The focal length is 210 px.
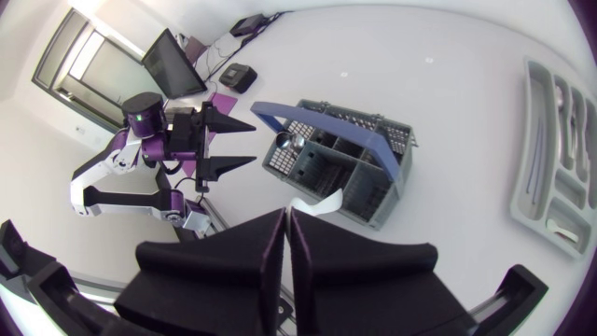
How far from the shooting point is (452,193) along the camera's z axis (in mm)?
283

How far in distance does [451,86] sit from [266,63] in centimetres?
64.7

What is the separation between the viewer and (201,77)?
3.674 feet

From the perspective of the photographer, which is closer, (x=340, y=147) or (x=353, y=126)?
(x=353, y=126)

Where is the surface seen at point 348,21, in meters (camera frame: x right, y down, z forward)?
(0.206, -0.480, 0.617)

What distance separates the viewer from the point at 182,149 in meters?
0.300

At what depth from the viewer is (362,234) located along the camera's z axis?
349 mm

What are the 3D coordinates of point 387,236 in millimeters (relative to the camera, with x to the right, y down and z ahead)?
(169, 137, 322)

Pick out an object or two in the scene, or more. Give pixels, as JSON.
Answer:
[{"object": "organizer", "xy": [532, 140]}]

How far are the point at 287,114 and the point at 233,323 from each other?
24.1cm

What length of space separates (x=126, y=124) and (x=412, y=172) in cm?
51.5

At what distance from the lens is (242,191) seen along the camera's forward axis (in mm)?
553

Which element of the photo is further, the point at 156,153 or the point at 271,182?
the point at 271,182

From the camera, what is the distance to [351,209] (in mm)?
319

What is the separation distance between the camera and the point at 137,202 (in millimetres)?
418

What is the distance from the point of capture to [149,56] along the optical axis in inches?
38.74

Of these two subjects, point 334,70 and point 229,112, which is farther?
point 229,112

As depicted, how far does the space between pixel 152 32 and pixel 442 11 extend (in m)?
3.006
